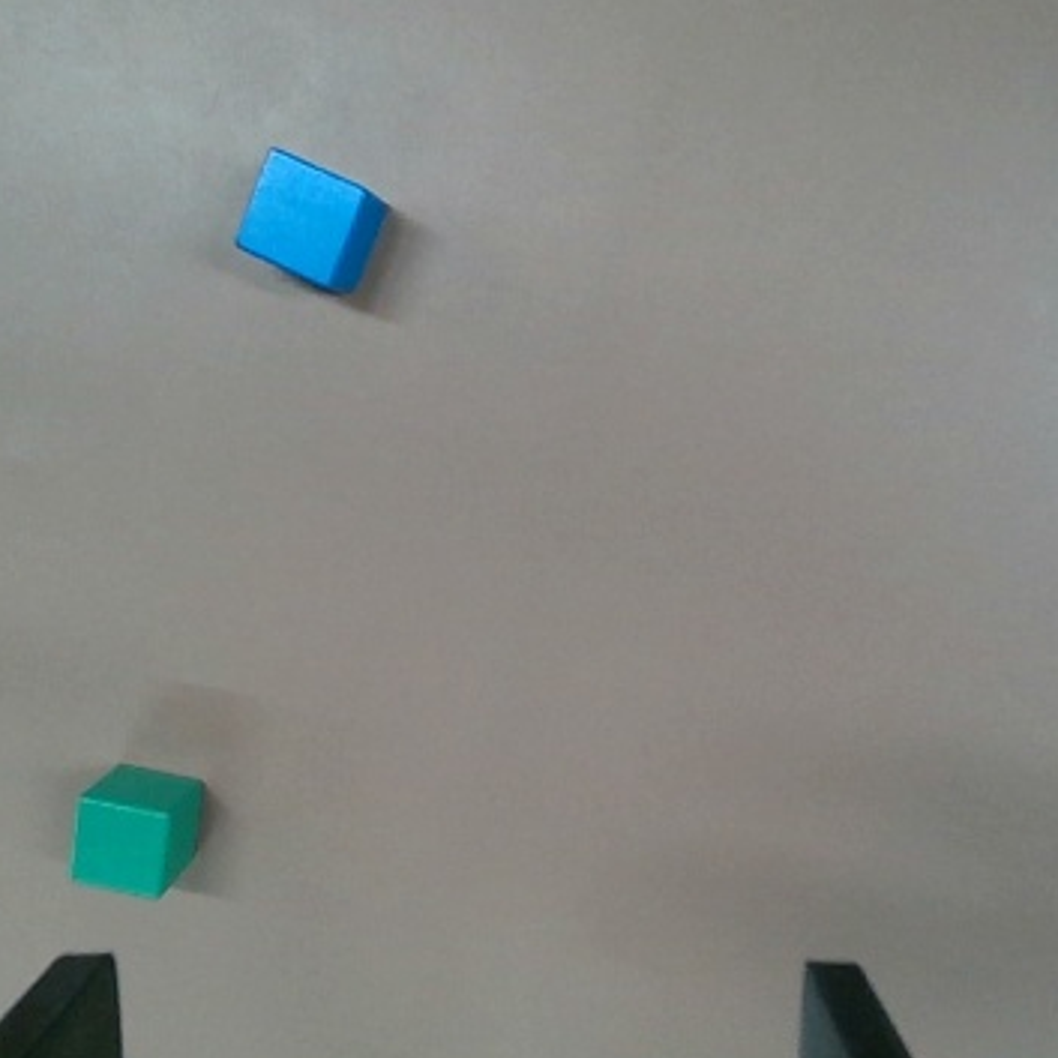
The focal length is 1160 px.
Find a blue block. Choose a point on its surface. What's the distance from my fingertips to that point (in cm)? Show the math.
Where the fingertips would meet: pixel (473, 990), depth ≈ 16.4 cm
Blue block: pixel (313, 220), depth ≈ 53.1 cm
Forward = object depth - fingertip depth = 53.1 - 16.4 = 36.7 cm
Right of the fingertips ≈ -9.8 cm
Down from the fingertips ≈ -21.9 cm
Straight-line distance = sqrt(forward^2 + right^2 + down^2) = sqrt(36.7^2 + (-9.8)^2 + (-21.9)^2) = 43.8 cm
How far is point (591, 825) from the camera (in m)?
0.627
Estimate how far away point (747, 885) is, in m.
0.628
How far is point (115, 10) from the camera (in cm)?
56.7
